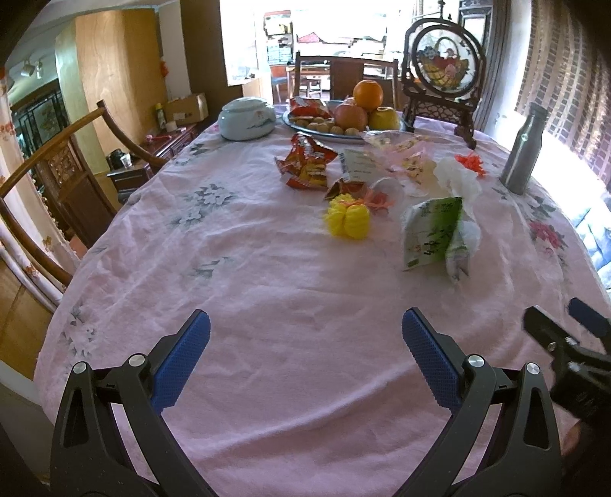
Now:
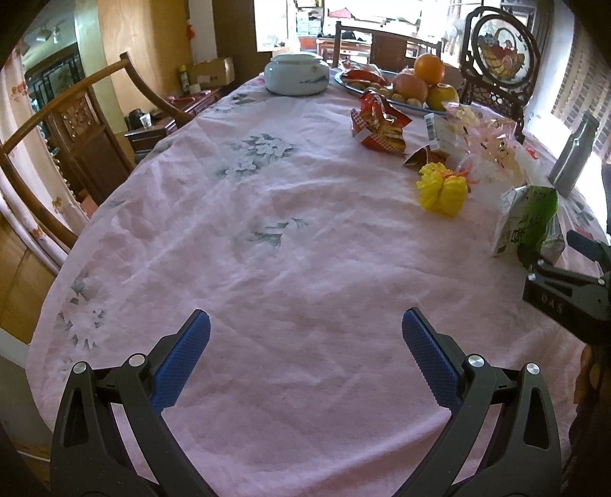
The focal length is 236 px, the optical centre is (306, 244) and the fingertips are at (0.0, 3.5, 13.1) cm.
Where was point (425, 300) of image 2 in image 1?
[320, 313]
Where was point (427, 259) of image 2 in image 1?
[326, 279]
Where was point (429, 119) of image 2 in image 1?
[342, 154]
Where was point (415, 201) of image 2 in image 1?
[325, 231]
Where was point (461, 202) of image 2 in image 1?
[366, 226]
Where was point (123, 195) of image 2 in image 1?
[104, 243]
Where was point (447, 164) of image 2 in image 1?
[360, 192]
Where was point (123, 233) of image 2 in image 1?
[106, 272]
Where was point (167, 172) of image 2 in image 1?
[135, 224]
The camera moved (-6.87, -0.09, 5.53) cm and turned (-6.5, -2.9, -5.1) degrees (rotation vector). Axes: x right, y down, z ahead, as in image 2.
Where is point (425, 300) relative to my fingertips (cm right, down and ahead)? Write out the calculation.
Same point in image 1: (320, 313)
Lens distortion: too large to triangulate
Depth ≈ 15.2 cm
Right of the camera ≈ 8.7 cm
Down from the camera ≈ 4.1 cm
Offset = (right, down, depth) − fingertips = (8.7, 4.1, 15.2) − (0.0, 3.5, 13.1) = (8.7, 0.6, 2.1) cm
Between the fingers? no
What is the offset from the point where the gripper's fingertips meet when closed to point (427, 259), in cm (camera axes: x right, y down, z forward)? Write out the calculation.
Same point in image 1: (326, 279)
Lens distortion: too large to triangulate
Depth ≈ 17.3 cm
Right of the camera ≈ 9.9 cm
Down from the camera ≈ 1.2 cm
Offset = (right, down, depth) − fingertips = (9.9, 1.2, 17.3) − (0.0, 3.5, 13.1) = (9.9, -2.3, 4.2) cm
Between the fingers? no
